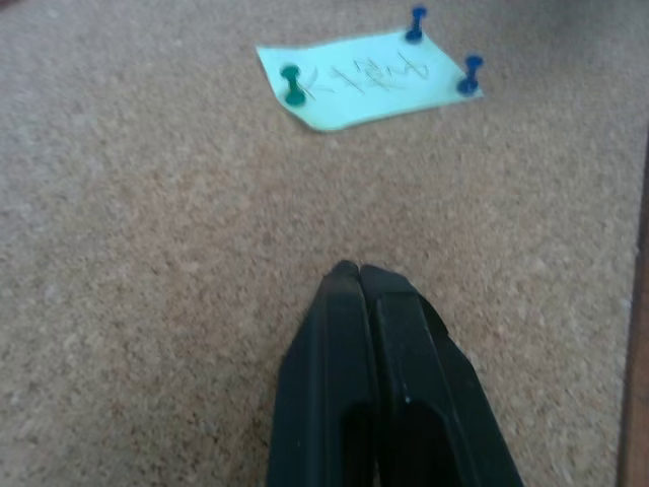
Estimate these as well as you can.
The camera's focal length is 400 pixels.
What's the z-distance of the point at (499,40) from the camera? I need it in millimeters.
174 mm or so.
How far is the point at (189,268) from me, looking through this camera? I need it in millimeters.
I'd estimate 105 mm.
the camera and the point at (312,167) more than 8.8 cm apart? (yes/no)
yes
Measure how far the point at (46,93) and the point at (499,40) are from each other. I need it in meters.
Straight line: 0.183 m.
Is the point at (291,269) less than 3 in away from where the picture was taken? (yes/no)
no
